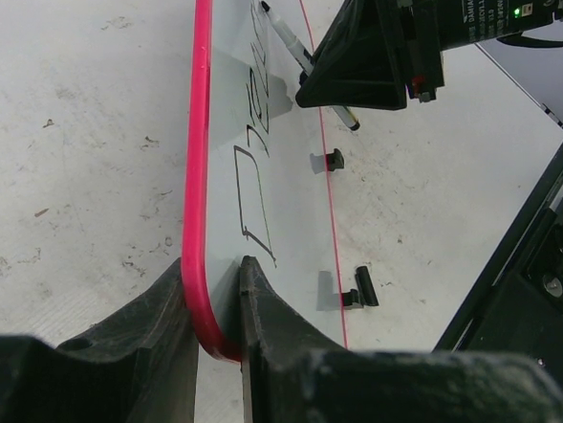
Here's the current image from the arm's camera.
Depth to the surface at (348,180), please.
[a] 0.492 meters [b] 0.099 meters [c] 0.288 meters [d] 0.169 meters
a
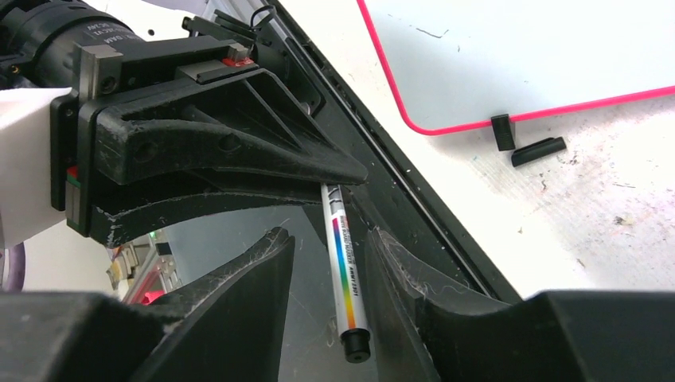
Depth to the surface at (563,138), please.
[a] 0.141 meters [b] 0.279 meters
b
